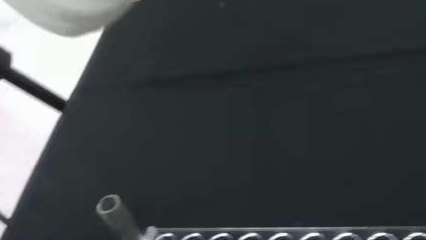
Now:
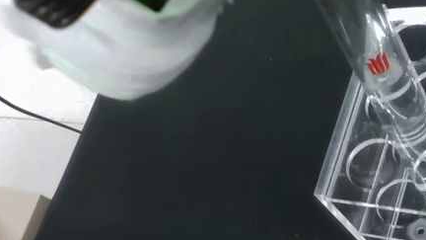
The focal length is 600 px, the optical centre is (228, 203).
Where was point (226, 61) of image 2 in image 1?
out of view
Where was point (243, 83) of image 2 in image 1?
out of view
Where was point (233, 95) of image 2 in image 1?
out of view
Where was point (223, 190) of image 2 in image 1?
out of view
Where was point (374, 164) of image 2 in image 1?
out of view
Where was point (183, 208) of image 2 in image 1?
out of view
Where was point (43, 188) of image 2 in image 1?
out of view
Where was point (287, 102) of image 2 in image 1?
out of view
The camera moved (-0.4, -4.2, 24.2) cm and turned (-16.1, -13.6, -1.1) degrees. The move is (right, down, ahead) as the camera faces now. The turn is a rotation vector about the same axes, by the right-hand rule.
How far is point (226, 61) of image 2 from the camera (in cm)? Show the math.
Same point in image 1: out of view, so can't triangulate
Depth by eye ≈ 37.1 cm
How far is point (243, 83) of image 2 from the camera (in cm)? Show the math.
Same point in image 1: out of view, so can't triangulate
Depth by eye ≈ 35.7 cm
